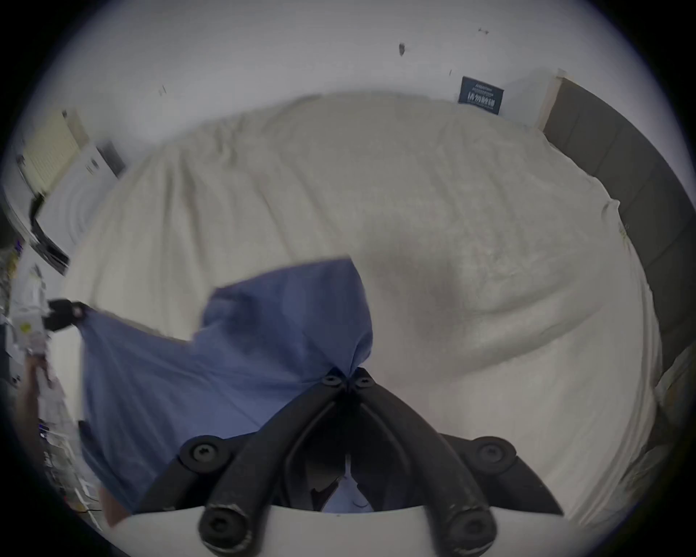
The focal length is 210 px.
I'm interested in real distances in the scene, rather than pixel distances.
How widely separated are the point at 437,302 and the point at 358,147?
0.858 ft

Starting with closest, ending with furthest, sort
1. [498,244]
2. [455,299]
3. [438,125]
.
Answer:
[455,299], [498,244], [438,125]

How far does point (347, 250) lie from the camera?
0.192 metres

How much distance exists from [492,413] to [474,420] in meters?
0.018

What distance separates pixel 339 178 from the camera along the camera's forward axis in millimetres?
242

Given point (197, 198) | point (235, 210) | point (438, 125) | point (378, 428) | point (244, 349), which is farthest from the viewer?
point (438, 125)

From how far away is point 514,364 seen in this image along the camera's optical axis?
13.2 cm

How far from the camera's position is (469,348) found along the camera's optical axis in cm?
14.4

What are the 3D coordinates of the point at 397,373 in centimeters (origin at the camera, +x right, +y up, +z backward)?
(3.7, -7.1, -14.2)

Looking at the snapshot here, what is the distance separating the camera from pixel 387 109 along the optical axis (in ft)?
1.239

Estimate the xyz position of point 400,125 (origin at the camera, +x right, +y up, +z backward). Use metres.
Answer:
(0.103, 0.301, -0.324)

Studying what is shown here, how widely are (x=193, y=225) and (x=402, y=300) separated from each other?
0.281m

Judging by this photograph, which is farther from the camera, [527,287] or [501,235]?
[501,235]

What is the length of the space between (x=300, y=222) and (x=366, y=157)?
149 millimetres

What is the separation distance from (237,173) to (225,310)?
0.760 feet

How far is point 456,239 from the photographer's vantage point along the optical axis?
19.2cm

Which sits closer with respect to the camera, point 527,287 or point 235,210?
point 527,287

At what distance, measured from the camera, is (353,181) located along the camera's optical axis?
23.9 centimetres

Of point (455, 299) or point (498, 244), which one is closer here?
point (455, 299)

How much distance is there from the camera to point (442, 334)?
152 mm

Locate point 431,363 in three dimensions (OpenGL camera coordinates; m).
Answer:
(0.065, -0.065, -0.143)

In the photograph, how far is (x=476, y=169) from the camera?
0.817 feet

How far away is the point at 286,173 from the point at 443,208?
0.211m
